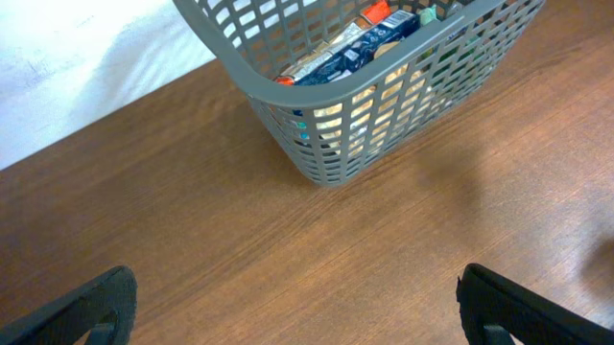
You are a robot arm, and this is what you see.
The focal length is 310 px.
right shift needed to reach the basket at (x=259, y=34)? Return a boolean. False
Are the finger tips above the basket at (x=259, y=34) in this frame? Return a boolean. False.
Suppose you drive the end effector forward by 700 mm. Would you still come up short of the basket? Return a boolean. False
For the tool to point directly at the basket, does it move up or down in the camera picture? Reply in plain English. Looks like up.
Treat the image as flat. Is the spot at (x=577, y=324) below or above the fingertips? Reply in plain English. The spot at (x=577, y=324) appears below the fingertips in the image.
